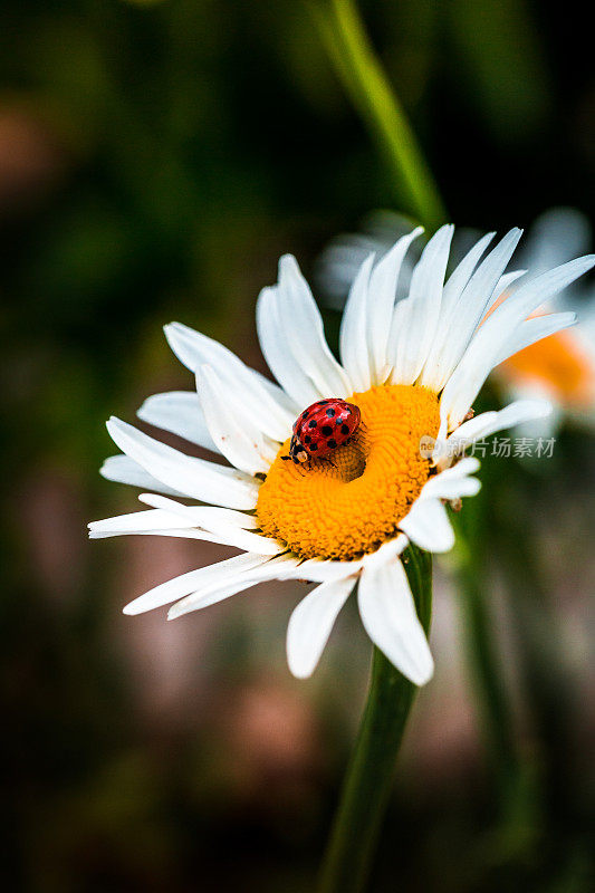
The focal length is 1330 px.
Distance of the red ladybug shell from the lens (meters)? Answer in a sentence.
The red ladybug shell sits about 0.104 m away.

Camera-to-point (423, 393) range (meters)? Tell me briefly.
0.105 m or so.

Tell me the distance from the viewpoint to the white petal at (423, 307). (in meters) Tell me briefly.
0.105 m.

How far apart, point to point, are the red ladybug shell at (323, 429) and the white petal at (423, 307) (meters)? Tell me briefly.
Around 0.013 m.

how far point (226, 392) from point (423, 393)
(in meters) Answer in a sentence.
It's about 0.018 m.

